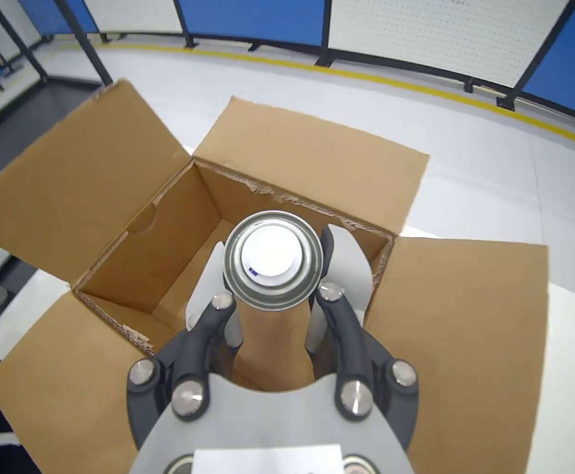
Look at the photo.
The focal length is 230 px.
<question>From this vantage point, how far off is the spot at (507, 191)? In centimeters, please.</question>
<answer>The depth is 127.5 centimeters.</answer>
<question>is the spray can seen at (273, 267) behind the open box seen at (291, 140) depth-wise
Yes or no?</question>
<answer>No</answer>
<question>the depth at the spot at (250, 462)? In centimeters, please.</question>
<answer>4.9 centimeters from the camera.</answer>
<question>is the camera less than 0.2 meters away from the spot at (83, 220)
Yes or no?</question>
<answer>No</answer>
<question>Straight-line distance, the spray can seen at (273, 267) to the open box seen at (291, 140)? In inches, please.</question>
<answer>Around 10.3 inches.</answer>
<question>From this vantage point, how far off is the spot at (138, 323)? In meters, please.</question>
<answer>About 0.276 meters.</answer>
